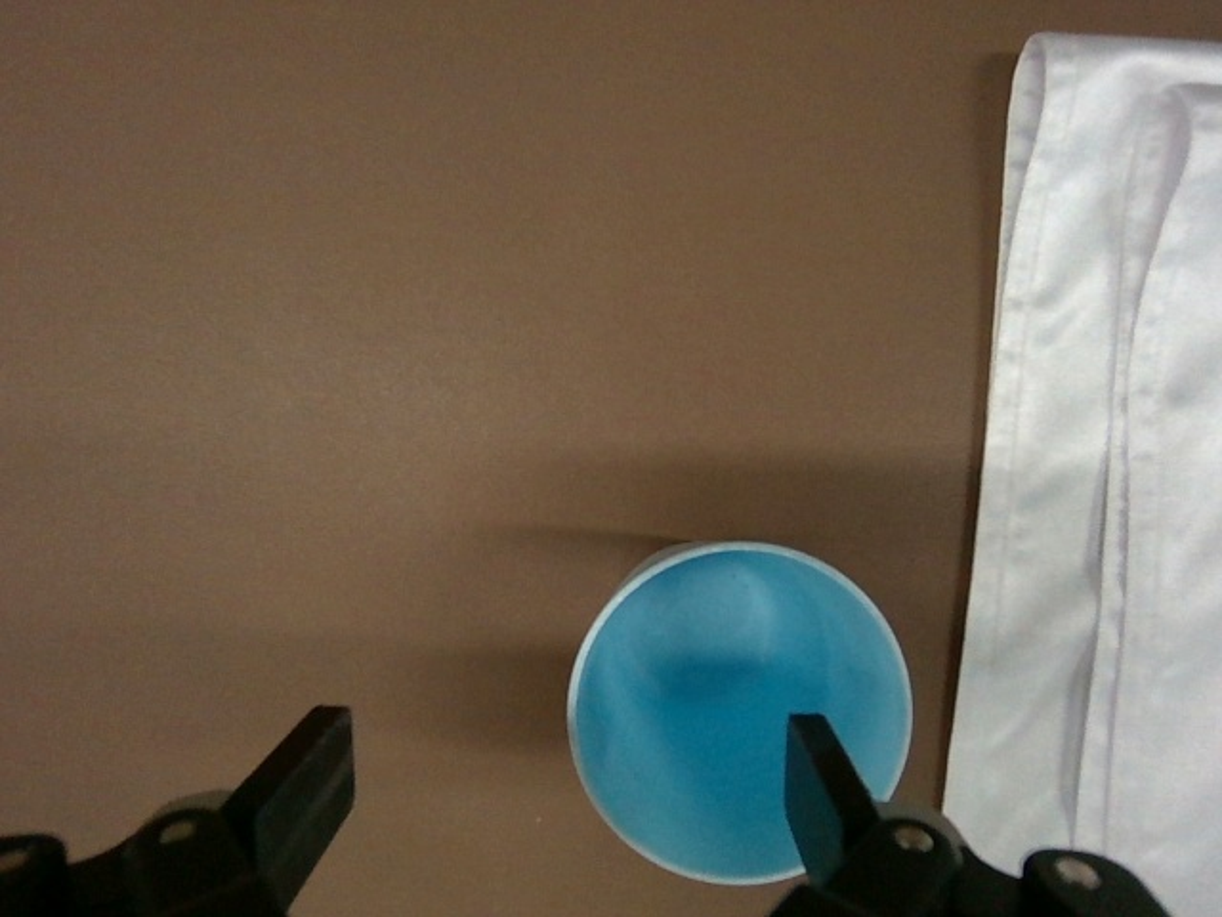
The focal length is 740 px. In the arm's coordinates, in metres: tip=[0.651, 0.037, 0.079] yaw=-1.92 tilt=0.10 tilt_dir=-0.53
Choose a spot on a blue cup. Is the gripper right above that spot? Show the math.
Blue cup: pixel (728, 639)
Spot straight below the gripper: (570, 746)
Gap right in the image ~ 0.048 m
Gap up in the image ~ 0.006 m
Image right, in the arm's axes = (cos(yaw), sin(yaw)) = (cos(-1.92), sin(-1.92)) = (-0.342, -0.940)
Image up, in the arm's axes = (-sin(yaw), cos(yaw)) = (0.940, -0.342)
Move = gap right * image right + gap up * image up = 0.048 * (-0.342, -0.940) + 0.006 * (0.940, -0.342) = (-0.011, -0.047) m
Target = tip + move = (0.651, 0.037) + (-0.011, -0.047) = (0.640, -0.010) m
Length of the move = sqrt((-0.011)**2 + (-0.047)**2) = 0.048 m
Lined up (within 0.02 m)? 0.048 >= 0.02, so no
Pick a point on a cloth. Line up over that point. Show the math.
Cloth: pixel (1089, 707)
Spot straight below the gripper: (570, 746)
Gap right in the image ~ 0.168 m
Gap up in the image ~ -0.021 m (as if seen from straight overhead; perspective puts the point's pixel above the landing spot)
Image right, in the arm's axes = (cos(yaw), sin(yaw)) = (cos(-1.92), sin(-1.92)) = (-0.342, -0.940)
Image up, in the arm's axes = (-sin(yaw), cos(yaw)) = (0.940, -0.342)
Move = gap right * image right + gap up * image up = 0.168 * (-0.342, -0.940) + (-0.021) * (0.940, -0.342) = (-0.077, -0.151) m
Target = tip + move = (0.651, 0.037) + (-0.077, -0.151) = (0.574, -0.114) m
Length of the move = sqrt((-0.077)**2 + (-0.151)**2) = 0.169 m
Already lined up (within 0.02 m)? 0.169 >= 0.02, so no
